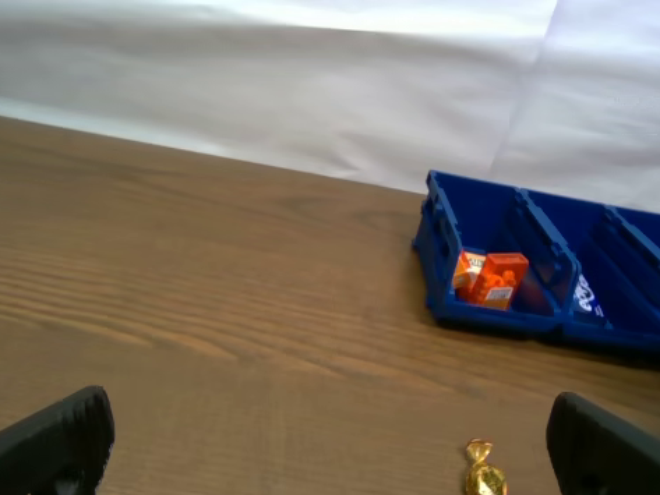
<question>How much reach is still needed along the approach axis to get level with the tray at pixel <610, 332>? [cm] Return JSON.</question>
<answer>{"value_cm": 25.2}</answer>
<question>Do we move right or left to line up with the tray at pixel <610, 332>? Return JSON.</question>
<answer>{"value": "right"}</answer>
